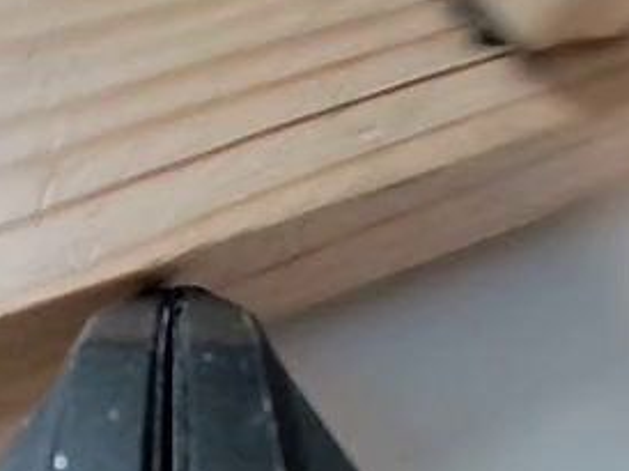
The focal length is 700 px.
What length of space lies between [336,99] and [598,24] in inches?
1.96

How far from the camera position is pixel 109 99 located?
3.99 inches

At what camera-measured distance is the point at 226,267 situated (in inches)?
3.96

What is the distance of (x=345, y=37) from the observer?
12.2 centimetres

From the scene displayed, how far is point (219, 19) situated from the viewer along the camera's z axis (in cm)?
11.6

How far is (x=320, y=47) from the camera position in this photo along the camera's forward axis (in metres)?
0.119

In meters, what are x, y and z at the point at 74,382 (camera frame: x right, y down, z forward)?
(-0.024, 0.015, 0.068)

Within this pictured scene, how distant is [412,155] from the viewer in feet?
0.368

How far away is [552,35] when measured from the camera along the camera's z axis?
0.130m

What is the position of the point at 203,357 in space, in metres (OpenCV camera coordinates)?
(-0.012, 0.013, 0.072)

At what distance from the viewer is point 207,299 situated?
0.284 ft

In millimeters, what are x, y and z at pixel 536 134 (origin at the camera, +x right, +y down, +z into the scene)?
(35, -16, 122)

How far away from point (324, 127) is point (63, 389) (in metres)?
0.060

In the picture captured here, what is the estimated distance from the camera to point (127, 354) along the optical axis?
0.239ft
